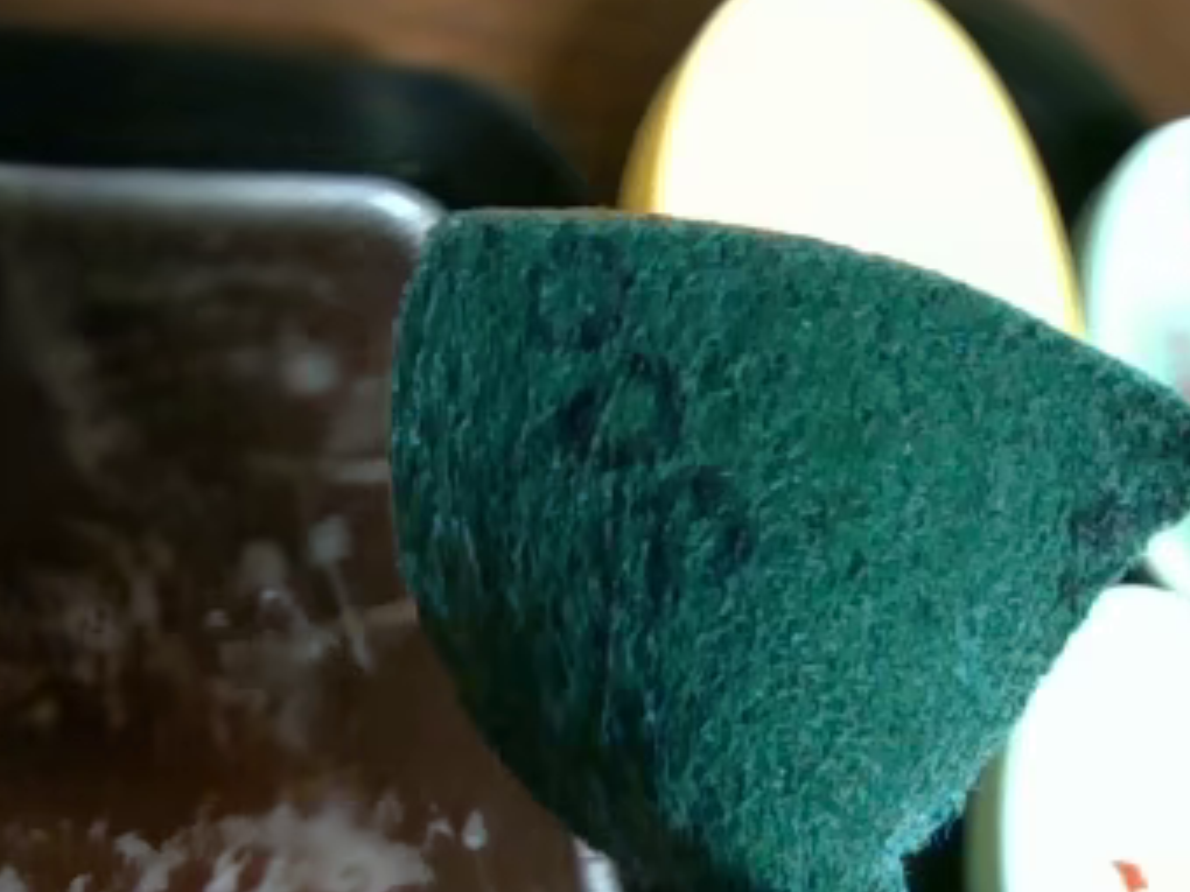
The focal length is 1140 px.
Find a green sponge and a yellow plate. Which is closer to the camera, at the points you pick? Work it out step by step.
Green sponge: at (782, 484), depth ≈ 7.9 cm
Yellow plate: at (831, 131), depth ≈ 29.4 cm
Depths: 7.9 < 29.4
Closer to the camera: green sponge
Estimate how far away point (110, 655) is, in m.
0.172
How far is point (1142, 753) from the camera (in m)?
0.373
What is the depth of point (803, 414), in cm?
8.0
